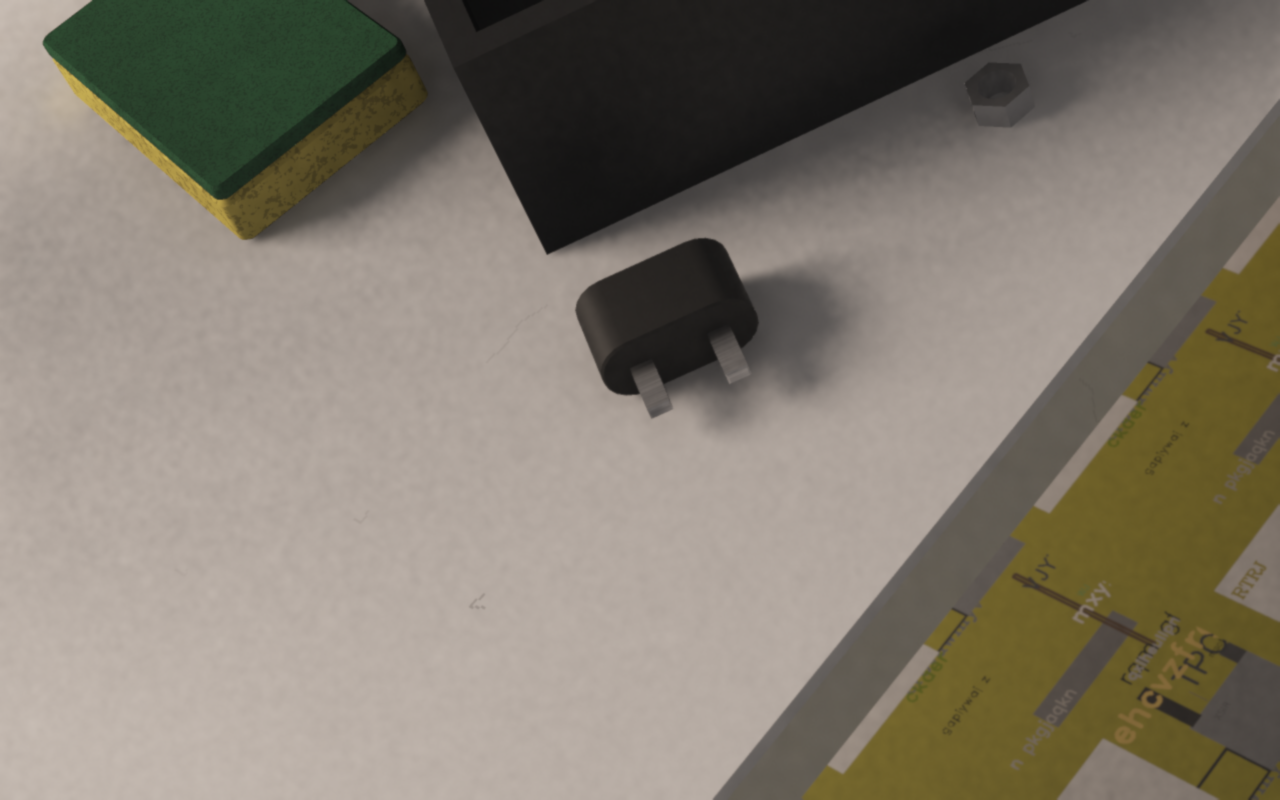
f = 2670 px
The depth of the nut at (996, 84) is 73 cm.
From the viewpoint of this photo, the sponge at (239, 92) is 79 cm away.
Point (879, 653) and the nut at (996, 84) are 17 cm apart.
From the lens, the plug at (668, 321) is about 69 cm away.
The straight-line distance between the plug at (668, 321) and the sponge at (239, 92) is 18 cm.
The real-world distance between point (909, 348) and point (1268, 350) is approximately 121 cm.
